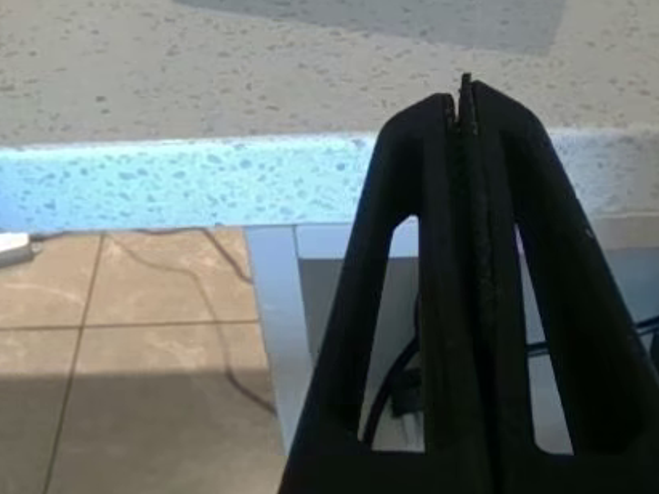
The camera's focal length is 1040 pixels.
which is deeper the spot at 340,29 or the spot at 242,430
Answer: spot at 242,430
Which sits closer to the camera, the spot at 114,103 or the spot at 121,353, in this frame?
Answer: spot at 114,103
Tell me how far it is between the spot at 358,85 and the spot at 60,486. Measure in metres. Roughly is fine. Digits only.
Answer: 0.96
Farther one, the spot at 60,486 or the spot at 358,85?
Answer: spot at 60,486
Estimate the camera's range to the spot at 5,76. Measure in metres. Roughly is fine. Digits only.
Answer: 0.35
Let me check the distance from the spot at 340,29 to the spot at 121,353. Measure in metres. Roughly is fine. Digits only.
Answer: 0.99
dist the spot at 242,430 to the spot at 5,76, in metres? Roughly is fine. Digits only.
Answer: 0.90
